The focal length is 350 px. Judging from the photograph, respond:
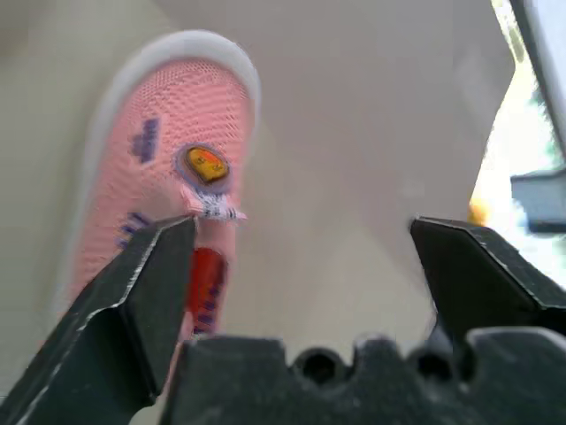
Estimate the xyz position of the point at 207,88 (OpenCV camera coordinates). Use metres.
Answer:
(-0.033, -0.058, 0.164)

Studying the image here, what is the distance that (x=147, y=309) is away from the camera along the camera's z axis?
67 mm

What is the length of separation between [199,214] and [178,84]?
6.7cm

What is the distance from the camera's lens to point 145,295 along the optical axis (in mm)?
66

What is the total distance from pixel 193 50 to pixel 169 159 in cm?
5.9

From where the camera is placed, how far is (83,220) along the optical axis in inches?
6.05

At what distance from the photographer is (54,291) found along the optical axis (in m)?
0.152

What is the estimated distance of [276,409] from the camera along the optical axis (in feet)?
0.144

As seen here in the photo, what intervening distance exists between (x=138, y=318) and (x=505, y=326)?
6.9cm

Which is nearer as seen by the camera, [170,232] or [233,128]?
[170,232]

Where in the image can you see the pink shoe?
(163, 191)

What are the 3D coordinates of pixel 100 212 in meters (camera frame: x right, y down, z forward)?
(-0.074, 0.000, 0.144)

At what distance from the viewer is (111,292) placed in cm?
6.1

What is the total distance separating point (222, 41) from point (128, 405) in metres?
0.164

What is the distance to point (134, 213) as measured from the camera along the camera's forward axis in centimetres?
13.2

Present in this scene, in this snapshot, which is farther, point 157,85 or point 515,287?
point 157,85

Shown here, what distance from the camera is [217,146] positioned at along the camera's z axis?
6.37 inches

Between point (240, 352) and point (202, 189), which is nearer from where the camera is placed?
point (240, 352)
